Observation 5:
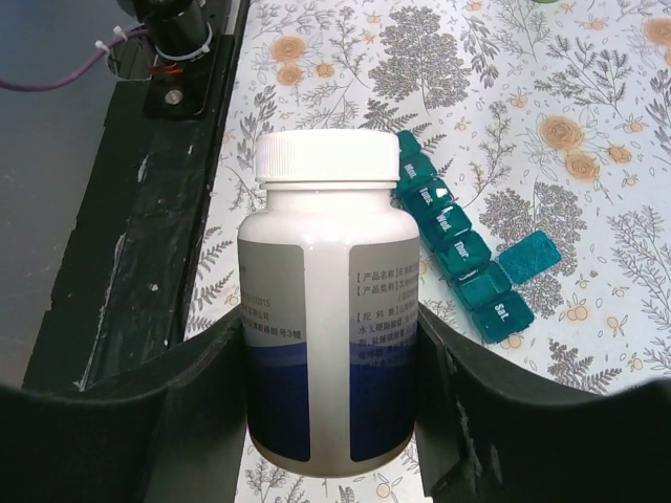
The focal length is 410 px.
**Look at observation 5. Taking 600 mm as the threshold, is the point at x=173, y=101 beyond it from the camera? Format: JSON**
{"estimate": false}

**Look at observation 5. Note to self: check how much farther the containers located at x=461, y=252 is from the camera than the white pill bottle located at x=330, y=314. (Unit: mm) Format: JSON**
{"estimate_mm": 235}

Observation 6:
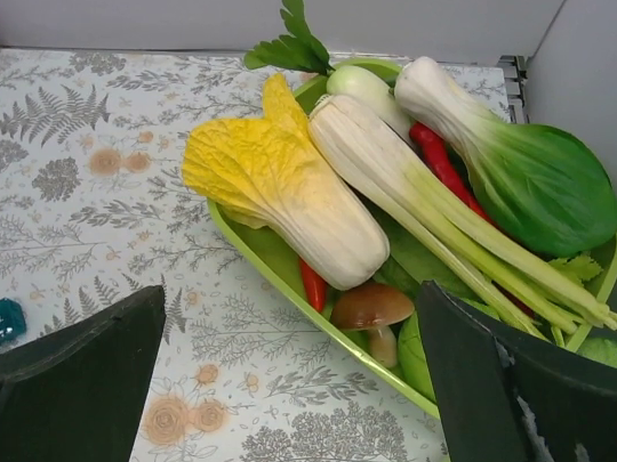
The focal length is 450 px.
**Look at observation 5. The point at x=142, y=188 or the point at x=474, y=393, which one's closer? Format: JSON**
{"estimate": "point at x=474, y=393"}

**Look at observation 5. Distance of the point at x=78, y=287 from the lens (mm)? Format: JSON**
{"estimate_mm": 369}

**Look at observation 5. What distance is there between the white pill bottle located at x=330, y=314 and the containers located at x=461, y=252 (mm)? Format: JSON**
{"estimate_mm": 257}

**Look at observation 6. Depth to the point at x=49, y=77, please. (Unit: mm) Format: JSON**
{"estimate_mm": 600}

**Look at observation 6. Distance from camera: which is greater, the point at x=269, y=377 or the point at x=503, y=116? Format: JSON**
{"estimate": "point at x=503, y=116"}

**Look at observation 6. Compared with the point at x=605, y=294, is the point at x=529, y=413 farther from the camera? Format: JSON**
{"estimate": false}

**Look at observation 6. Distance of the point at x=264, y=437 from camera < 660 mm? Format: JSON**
{"estimate": true}

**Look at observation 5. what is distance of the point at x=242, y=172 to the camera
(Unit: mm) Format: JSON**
{"estimate_mm": 403}

